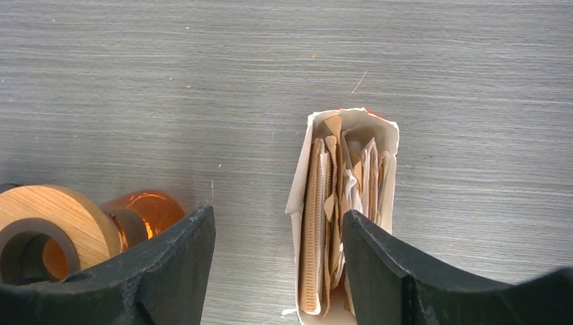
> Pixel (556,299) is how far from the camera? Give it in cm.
3.7 cm.
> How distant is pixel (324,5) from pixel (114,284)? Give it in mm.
355 mm.
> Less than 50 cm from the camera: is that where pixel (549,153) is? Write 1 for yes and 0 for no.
1
